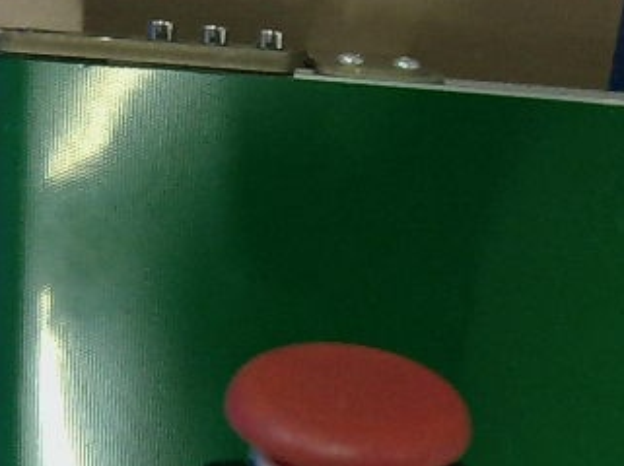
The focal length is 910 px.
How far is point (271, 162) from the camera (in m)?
0.241
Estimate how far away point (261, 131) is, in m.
0.240
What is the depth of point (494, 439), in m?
0.253
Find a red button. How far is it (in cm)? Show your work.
Pixel: (343, 414)
Edges: (226, 414), (467, 414)
Size in the image = 467 - 226 = 241 px
Physical size ≈ 4.0 cm
Distance = focal length × physical size / size in the image = 910 × 4.0 / 241 = 15.1 cm
